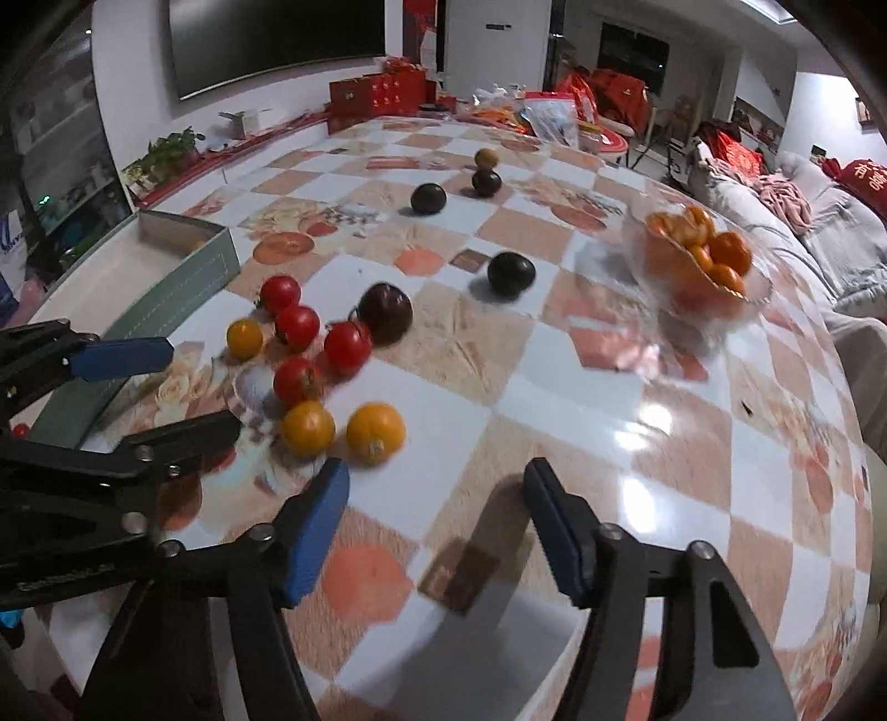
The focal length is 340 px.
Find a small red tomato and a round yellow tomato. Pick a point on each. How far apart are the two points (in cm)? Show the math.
Small red tomato: at (346, 346), depth: about 13.7 cm
Round yellow tomato: at (377, 431), depth: about 11.6 cm
Offset across the image: about 3.6 cm
Depth offset = 13.7 - 11.6 = 2.1 cm
Total distance = sqrt(offset across the image^2 + depth offset^2) = sqrt(3.6^2 + 2.1^2) = 4.2 cm
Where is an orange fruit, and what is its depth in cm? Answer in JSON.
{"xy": [719, 274], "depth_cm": 14.7}
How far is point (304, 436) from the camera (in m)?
0.12
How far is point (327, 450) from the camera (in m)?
0.13
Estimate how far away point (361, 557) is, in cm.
10.5
